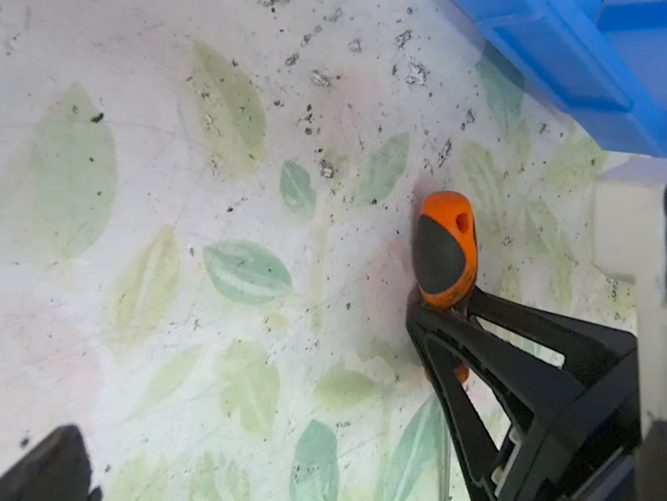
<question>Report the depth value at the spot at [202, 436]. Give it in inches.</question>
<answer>8.3 in</answer>
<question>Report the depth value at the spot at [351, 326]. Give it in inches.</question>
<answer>9.3 in</answer>
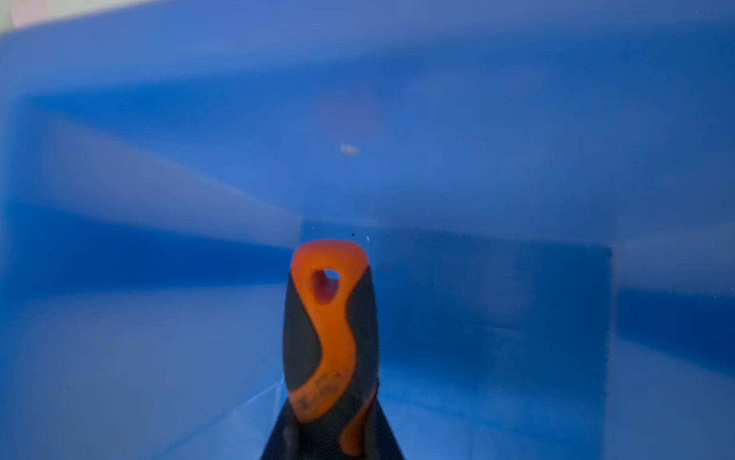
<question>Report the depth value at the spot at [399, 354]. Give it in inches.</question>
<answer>5.4 in</answer>
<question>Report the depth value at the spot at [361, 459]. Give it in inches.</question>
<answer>2.6 in</answer>
